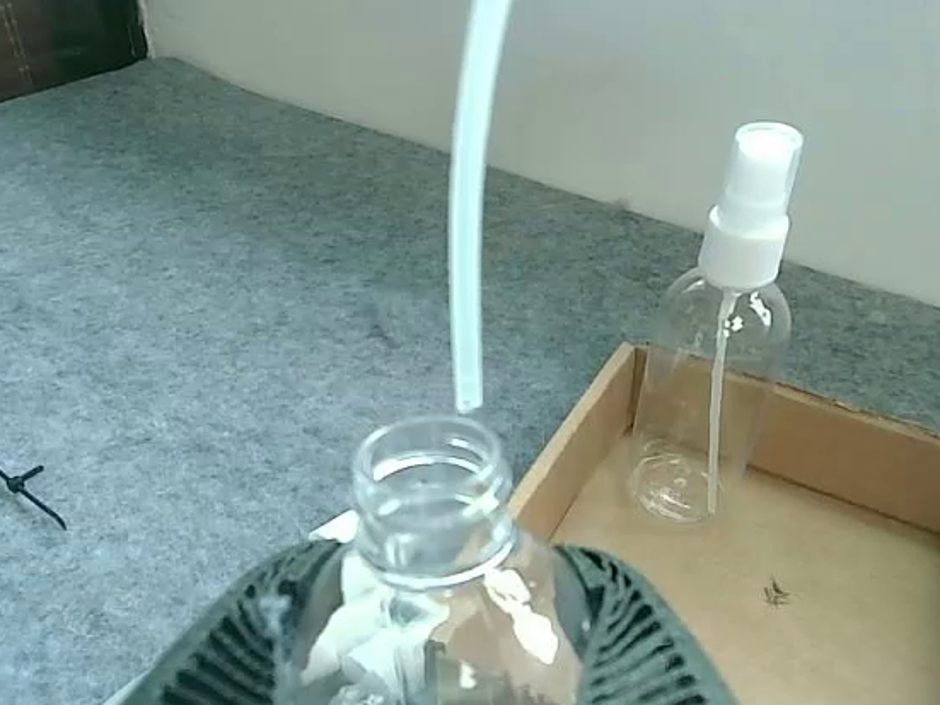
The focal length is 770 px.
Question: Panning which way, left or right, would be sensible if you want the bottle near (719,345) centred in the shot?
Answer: right

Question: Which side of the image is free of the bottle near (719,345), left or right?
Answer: left

